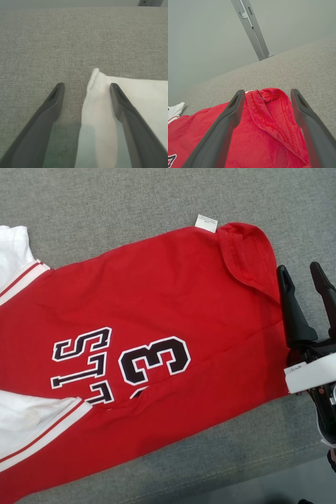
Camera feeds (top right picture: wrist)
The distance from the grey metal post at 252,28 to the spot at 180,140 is 50.7 centimetres.
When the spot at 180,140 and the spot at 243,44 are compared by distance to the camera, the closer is the spot at 180,140.
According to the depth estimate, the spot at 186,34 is 57.8 centimetres from the camera.
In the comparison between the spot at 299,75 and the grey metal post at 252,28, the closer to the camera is the spot at 299,75.
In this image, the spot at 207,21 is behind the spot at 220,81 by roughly 16.7 centimetres.
